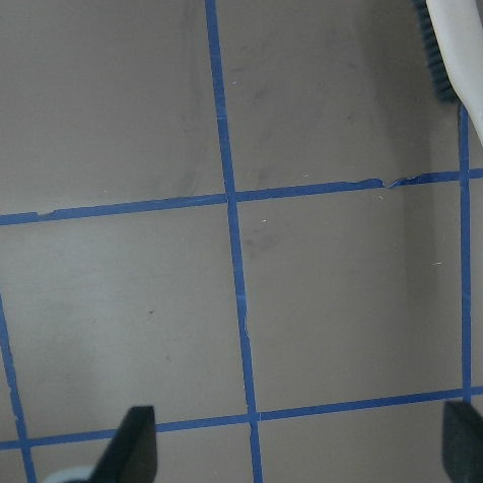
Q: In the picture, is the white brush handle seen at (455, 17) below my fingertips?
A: No.
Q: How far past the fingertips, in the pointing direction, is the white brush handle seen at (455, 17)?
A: 26.0 cm or so.
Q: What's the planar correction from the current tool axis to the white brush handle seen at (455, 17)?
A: You'd move 15.2 cm right and 22.8 cm up.
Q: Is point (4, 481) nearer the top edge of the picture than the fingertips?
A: No.
